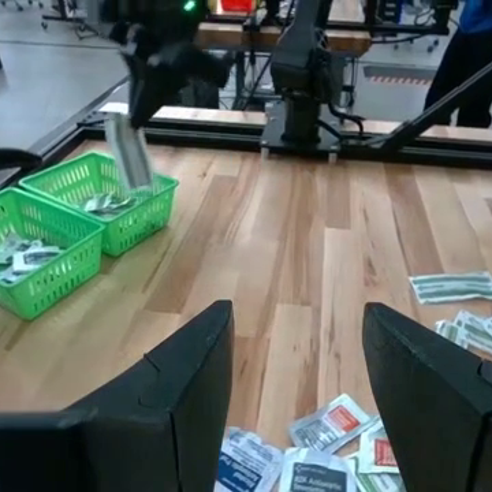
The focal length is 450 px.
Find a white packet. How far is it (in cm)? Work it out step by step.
Position in the image: (324, 429)
Opposite edges: (319, 408), (341, 446)
Size in the image = sqrt((341 - 319)^2 + (446 - 408)^2) = 44 px
Actual size: about 3.2 cm
Depth = focal length * actual size / size in the image = 450 * 3.2 / 44 = 32.7 cm
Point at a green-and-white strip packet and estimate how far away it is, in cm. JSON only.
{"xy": [448, 287], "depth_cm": 46.6}
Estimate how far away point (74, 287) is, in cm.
44.6
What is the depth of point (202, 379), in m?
0.071
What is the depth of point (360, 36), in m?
1.673
